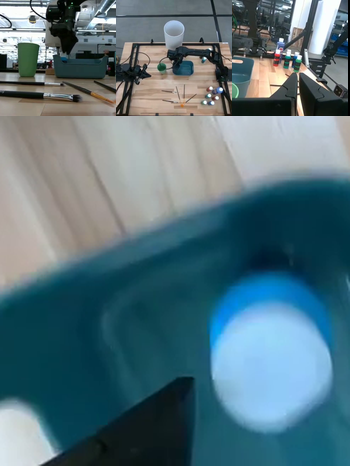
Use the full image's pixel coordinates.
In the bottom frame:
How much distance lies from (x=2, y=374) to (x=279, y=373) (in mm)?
101

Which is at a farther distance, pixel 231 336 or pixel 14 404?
pixel 14 404

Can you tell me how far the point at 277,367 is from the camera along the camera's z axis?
0.092 meters

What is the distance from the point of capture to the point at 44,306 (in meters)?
0.161

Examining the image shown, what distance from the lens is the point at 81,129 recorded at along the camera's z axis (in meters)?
0.200

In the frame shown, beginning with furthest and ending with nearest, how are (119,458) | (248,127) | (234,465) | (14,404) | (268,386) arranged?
1. (234,465)
2. (248,127)
3. (14,404)
4. (268,386)
5. (119,458)

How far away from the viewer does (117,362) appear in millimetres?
213

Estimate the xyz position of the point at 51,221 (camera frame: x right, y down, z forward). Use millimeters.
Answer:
(-52, -30, 210)

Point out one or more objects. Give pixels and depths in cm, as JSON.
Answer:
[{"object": "blue bin", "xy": [74, 346], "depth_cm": 19.8}]

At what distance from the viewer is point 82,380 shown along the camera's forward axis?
0.650 ft

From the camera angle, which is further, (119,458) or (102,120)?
(102,120)

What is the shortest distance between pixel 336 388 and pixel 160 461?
14.2 centimetres

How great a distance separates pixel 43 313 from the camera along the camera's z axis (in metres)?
0.167

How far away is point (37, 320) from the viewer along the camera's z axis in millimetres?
166

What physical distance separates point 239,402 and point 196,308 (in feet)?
0.358

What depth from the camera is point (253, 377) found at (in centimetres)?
9.3

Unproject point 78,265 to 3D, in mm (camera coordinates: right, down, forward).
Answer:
(-24, -6, 123)

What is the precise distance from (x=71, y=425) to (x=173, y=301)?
0.065m
